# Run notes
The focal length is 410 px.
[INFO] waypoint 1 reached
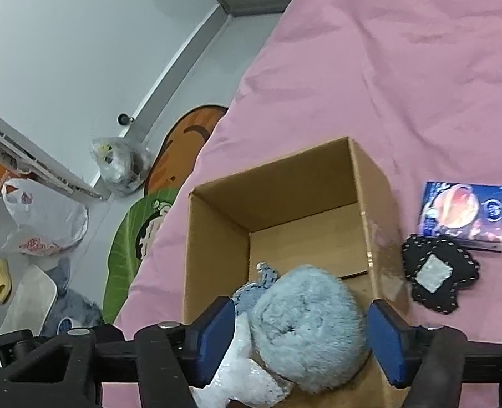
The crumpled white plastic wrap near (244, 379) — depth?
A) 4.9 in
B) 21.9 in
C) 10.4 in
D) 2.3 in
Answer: C) 10.4 in
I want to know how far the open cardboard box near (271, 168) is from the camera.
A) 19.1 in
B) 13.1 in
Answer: B) 13.1 in
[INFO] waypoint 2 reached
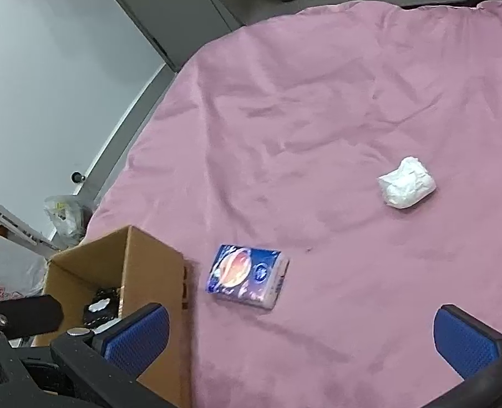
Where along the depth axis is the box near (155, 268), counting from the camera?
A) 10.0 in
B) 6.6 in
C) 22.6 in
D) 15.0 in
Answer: D) 15.0 in
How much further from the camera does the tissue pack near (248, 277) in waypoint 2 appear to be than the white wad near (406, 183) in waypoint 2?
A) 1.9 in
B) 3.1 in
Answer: A) 1.9 in
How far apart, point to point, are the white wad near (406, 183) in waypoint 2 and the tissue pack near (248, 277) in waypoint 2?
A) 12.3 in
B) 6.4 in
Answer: B) 6.4 in
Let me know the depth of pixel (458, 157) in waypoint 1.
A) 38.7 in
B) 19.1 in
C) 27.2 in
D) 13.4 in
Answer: D) 13.4 in
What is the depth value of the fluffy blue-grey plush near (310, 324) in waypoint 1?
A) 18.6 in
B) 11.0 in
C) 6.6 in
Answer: B) 11.0 in
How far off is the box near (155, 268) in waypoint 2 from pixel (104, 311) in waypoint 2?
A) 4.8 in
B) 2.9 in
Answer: A) 4.8 in
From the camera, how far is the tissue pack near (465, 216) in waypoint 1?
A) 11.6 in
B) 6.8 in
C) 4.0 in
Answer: A) 11.6 in
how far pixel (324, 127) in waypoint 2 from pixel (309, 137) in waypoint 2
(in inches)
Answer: 0.8 in
